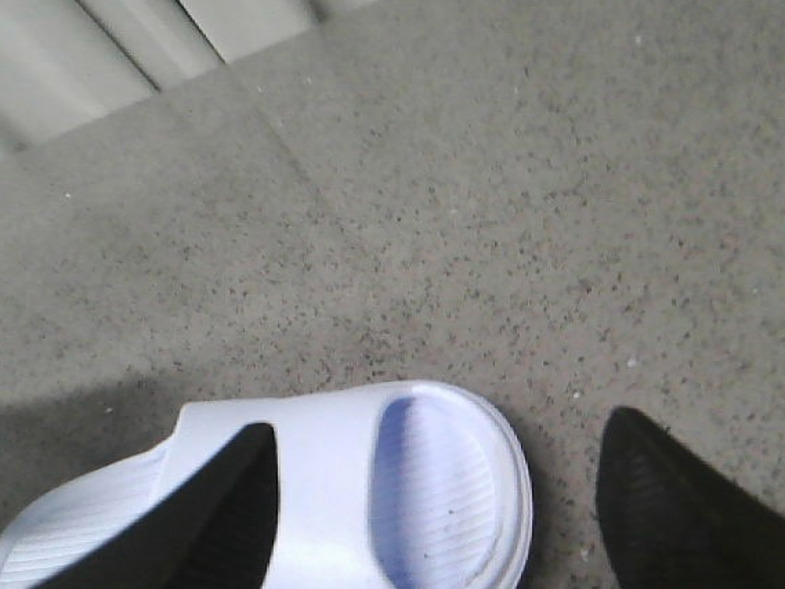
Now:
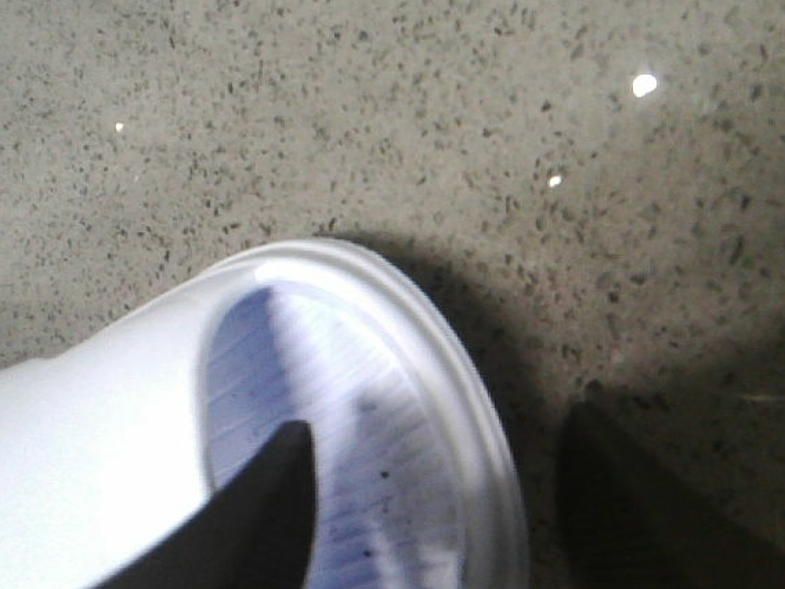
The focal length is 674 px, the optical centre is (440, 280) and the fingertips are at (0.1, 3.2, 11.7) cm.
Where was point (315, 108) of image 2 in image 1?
[452, 325]
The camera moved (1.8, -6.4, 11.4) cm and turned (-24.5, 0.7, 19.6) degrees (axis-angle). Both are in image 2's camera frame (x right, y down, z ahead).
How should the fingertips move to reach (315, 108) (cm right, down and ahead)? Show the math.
Same point in image 1: (452, 325)
Lens distortion: small
With the camera's turn undone = (452, 325) rotated by (24.5, -0.7, -19.6) degrees = (408, 26)
Disparity in x = 408 - 315 = 93 px
Pixels from centre = 408 - 440 = -32 px
Depth = (focal length * move right - pixels from centre * move ahead) / disparity = (674 * 1.8 - (-32) * 11.4) / 93 = (1213.2 - (-364.8)) / 93 = 1578 / 93 = 17.0 cm
Right of the camera = (x - centre x) * depth / focal length = (315 - 440) * 17.0 / 674 = -3.2 cm
Down from the camera = (y - centre y) * depth / focal length = (108 - 280) * 17.0 / 674 = -4.3 cm
Offset = (right, down, depth) - fingertips = (-3.2, -4.3, 17.0) - (0.1, 3.2, 11.7) = (-3.3, -7.5, 5.3) cm
Is that point where the fingertips would close? no
